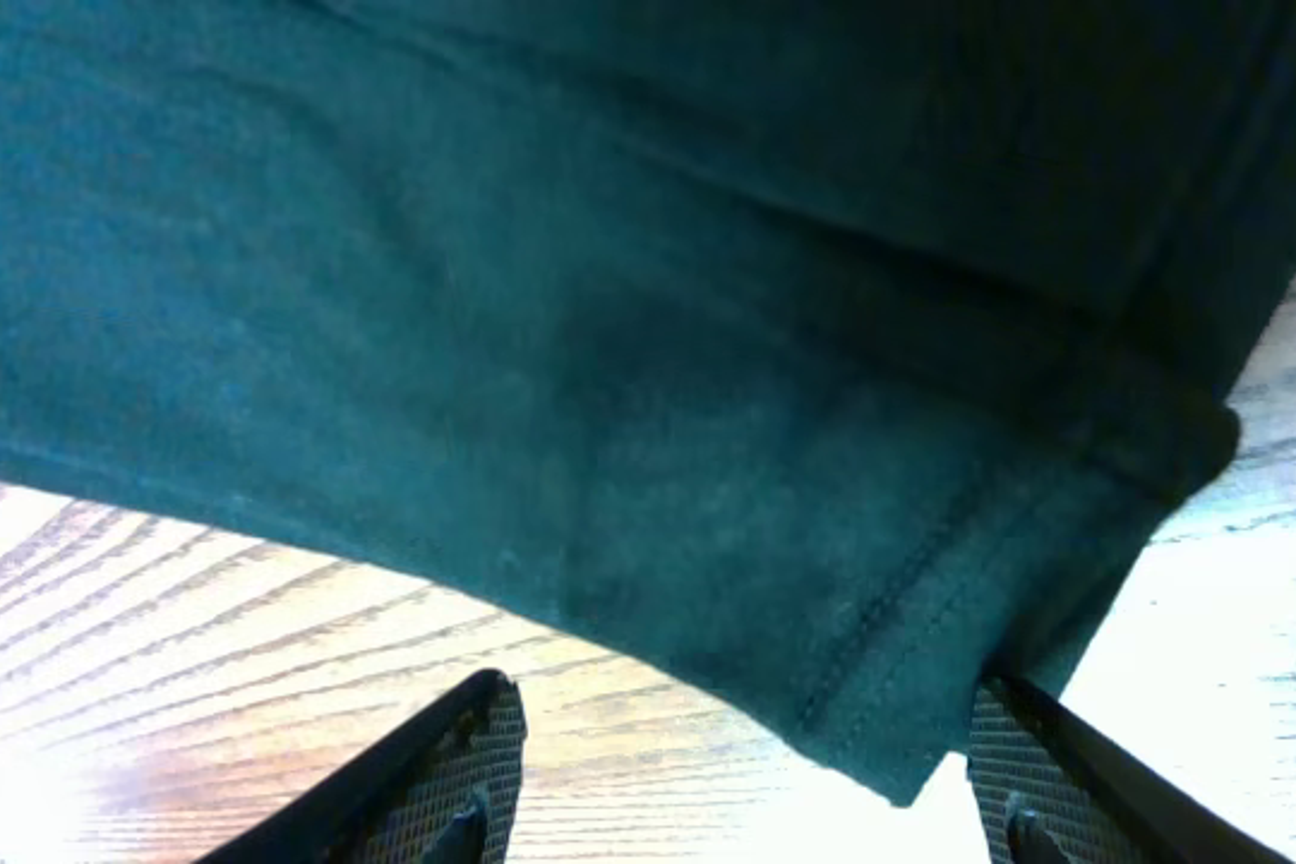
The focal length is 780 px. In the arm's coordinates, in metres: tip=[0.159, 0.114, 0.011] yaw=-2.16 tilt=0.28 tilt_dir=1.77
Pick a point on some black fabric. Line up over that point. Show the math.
Black fabric: pixel (694, 322)
Going straight down, the gripper lands at: (762, 633)
Error right in the image ≈ -0.009 m
Error up in the image ≈ 0.043 m
Image right, in the arm's axes = (cos(yaw), sin(yaw)) = (cos(-2.16), sin(-2.16)) = (-0.556, -0.831)
Image up, in the arm's axes = (-sin(yaw), cos(yaw)) = (0.831, -0.556)
Move = error right × image right + error up × image up = -0.009 × (-0.556, -0.831) + 0.043 × (0.831, -0.556) = (0.041, -0.016) m
Goal = tip + move = (0.159, 0.114) + (0.041, -0.016) = (0.200, 0.098) m
Length of the move = √(0.041² + (-0.016)²) = 0.044 m
Lined up before the move (within 0.02 m)? 0.044 ≥ 0.02, so no
